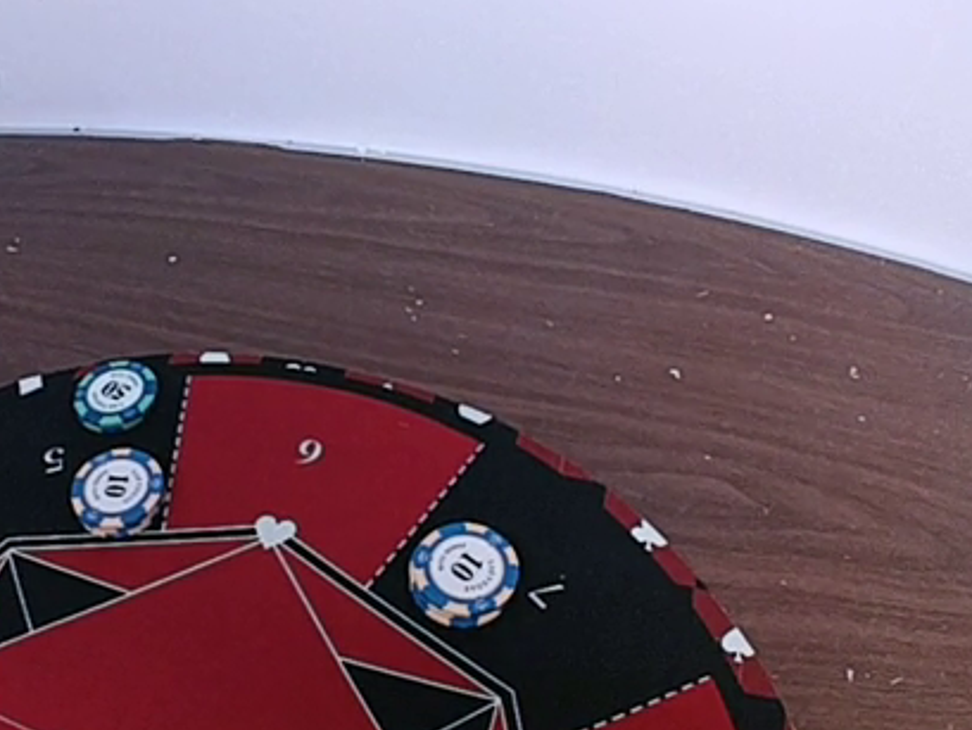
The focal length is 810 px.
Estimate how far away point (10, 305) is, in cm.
41.8
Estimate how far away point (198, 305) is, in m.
0.416
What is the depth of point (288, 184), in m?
0.494
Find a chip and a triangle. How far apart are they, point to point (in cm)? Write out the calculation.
Chip: at (466, 567), depth: about 29.9 cm
Triangle: at (414, 709), depth: about 27.3 cm
Difference across the image: about 5.1 cm
Depth difference = 29.9 - 27.3 = 2.6 cm
Total distance = sqrt(difference across the image^2 + depth difference^2) = sqrt(5.1^2 + 2.6^2) = 5.7 cm
